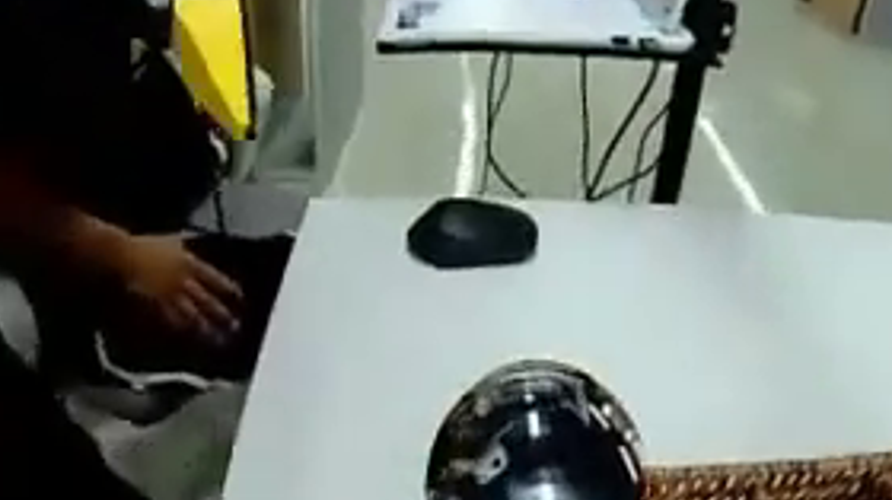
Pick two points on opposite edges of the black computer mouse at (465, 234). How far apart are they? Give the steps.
Actual size ≈ 10.0 cm
Opposite edges: (409, 234), (536, 234)
Apparent size = 536 - 409 = 127 px
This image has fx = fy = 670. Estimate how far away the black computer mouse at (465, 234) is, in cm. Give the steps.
Distance = focal length * actual size / apparent size = 670 * 10.0 / 127 = 52.8 cm
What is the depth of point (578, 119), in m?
2.64
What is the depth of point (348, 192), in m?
2.01
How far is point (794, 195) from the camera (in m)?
2.37
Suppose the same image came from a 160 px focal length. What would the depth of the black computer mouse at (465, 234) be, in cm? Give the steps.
Distance = focal length * actual size / apparent size = 160 * 10.0 / 127 = 12.6 cm
